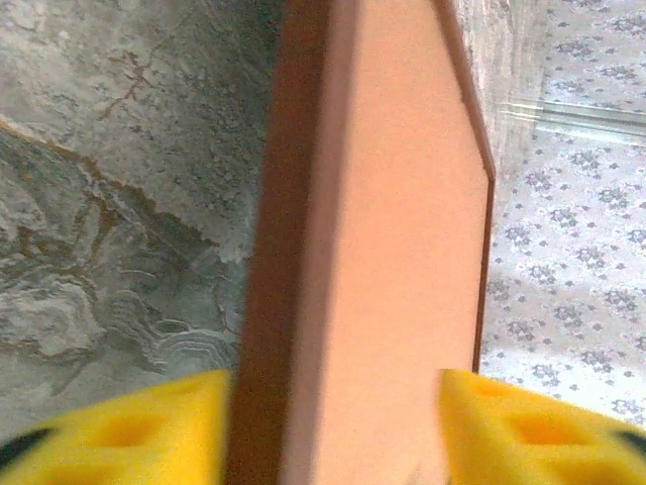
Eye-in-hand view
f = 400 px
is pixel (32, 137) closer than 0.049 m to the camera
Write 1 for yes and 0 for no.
0

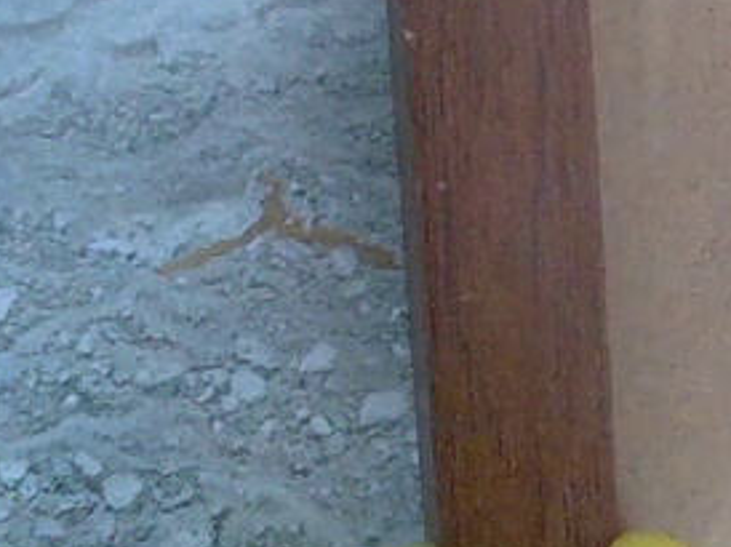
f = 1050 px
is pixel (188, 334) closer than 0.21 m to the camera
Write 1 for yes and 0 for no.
1

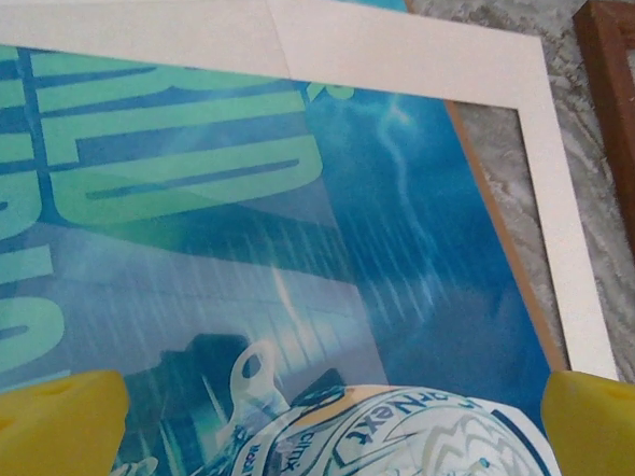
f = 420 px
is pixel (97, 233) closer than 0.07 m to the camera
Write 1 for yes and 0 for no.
0

